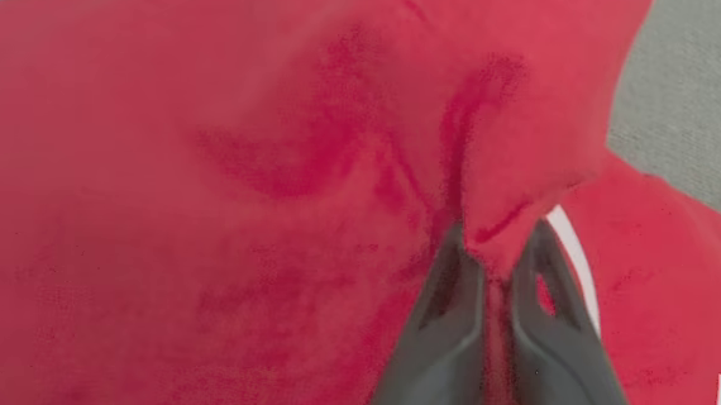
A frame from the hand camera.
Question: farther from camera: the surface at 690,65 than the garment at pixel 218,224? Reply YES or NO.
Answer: YES

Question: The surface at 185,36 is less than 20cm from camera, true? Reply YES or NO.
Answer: YES

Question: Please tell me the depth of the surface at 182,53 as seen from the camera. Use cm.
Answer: It's roughly 16.3cm from the lens.

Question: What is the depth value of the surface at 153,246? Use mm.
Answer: The camera is 149mm from the surface at 153,246.

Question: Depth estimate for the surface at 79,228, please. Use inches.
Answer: Estimated at 5.9in.

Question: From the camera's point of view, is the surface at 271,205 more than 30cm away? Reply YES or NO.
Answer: NO

